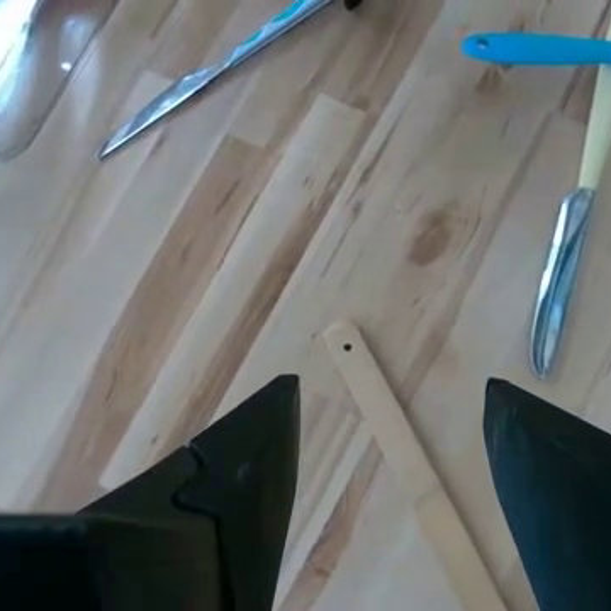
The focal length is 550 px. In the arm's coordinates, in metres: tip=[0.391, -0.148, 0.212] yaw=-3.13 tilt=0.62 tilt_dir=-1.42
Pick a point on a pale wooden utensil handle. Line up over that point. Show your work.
Pale wooden utensil handle: at (394, 443)
Where the gripper would land: (394, 439)
Error right in the picture ≈ 0.000 m
Error up in the picture ≈ -0.002 m
Picture right, in the arm's axes = (cos(yaw), sin(yaw)) = (cos(-3.13), sin(-3.13)) = (-1.000, -0.012)
Picture up, in the arm's axes = (-sin(yaw), cos(yaw)) = (0.012, -1.000)
Move = error right × picture right + error up × picture up = 0.000 × (-1.000, -0.012) + (-0.002) × (0.012, -1.000) = (0.000, 0.002) m
New position = tip + move = (0.391, -0.148) + (0.000, 0.002) = (0.391, -0.146) m
Distance to move = √(0.000² + 0.002²) = 0.002 m
Lined up already (within 0.02 m)? 0.002 < 0.02, so yes
